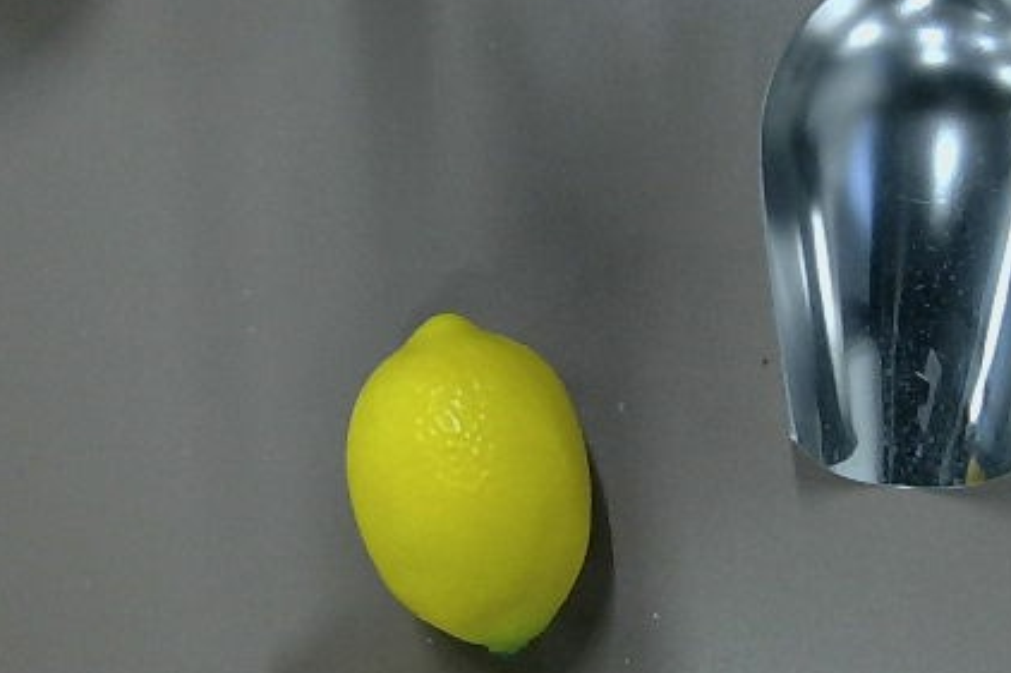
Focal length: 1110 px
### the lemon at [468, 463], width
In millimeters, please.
70 mm

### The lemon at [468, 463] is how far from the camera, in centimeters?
28.1 cm

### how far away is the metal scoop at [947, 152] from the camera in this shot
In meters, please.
0.293 m

